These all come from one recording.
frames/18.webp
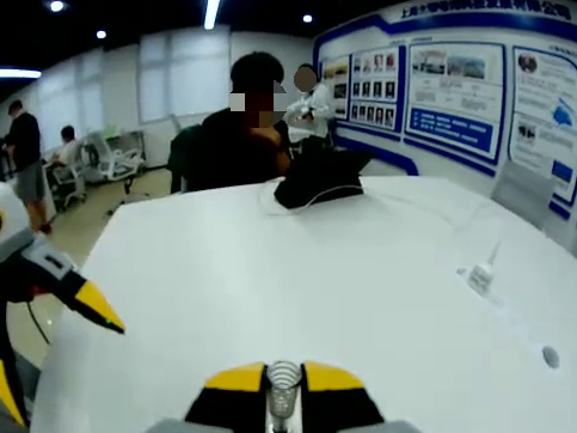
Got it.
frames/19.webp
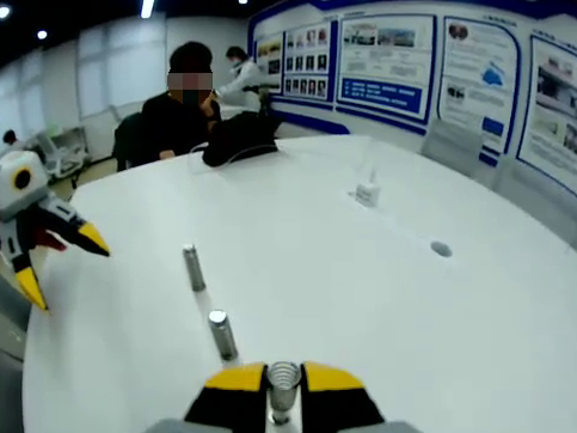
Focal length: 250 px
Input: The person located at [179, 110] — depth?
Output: 90.6 cm
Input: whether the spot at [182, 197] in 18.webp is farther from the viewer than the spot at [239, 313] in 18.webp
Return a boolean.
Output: True
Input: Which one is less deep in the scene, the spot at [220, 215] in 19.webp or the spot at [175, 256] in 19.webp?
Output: The spot at [175, 256] in 19.webp
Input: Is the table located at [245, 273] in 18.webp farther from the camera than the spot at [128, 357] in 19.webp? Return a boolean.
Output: True
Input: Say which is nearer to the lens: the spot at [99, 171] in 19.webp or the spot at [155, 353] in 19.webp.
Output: The spot at [155, 353] in 19.webp
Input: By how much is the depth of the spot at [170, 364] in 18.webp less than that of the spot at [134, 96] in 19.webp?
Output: 314.7 cm
